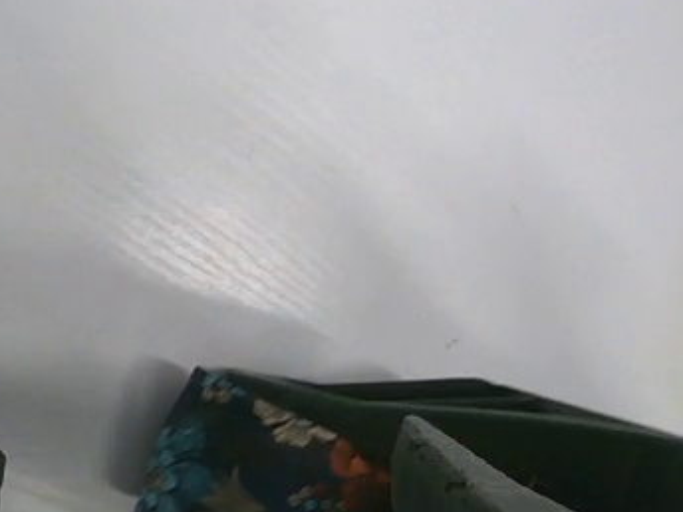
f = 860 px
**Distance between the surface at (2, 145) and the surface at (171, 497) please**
0.085 meters.

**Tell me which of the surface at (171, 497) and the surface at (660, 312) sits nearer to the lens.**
The surface at (171, 497).

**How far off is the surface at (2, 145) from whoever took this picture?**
0.172 meters.

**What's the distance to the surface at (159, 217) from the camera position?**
0.203 meters.

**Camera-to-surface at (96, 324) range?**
0.195 meters.

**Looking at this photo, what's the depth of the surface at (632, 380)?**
0.396 meters.

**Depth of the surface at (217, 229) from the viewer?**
0.216 meters.

